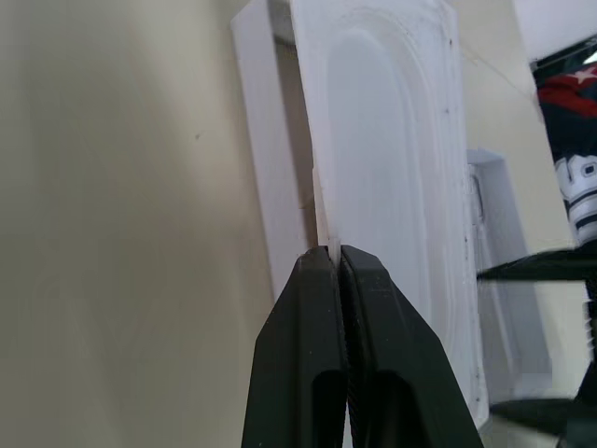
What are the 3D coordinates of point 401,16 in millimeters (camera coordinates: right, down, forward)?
(42, -86, 149)

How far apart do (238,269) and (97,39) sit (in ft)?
0.31

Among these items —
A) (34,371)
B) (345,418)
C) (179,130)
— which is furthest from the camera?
(179,130)

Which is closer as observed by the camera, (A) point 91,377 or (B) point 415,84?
(A) point 91,377

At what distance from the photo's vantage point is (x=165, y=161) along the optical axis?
130 mm

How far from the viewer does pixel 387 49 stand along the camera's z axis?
0.494ft

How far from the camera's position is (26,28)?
0.11 meters

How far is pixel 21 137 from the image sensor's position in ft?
0.34

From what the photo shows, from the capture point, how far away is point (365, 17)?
0.14m

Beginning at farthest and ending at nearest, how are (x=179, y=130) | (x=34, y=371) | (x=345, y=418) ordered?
(x=179, y=130), (x=34, y=371), (x=345, y=418)

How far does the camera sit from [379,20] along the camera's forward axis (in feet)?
0.47

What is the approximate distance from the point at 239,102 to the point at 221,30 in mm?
33

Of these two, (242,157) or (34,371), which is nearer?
(34,371)

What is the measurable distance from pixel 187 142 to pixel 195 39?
0.05 m

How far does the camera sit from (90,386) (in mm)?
101

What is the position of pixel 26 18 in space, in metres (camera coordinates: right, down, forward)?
(-0.083, -0.063, 0.110)

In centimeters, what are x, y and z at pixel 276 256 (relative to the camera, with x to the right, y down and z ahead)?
(-0.9, 1.3, 15.0)

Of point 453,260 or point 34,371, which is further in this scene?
point 453,260

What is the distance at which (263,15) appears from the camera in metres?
0.15

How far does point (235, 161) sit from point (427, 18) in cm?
10.7

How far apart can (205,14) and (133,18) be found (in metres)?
0.03

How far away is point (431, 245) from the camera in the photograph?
0.16 meters

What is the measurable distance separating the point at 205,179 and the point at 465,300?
0.13 meters
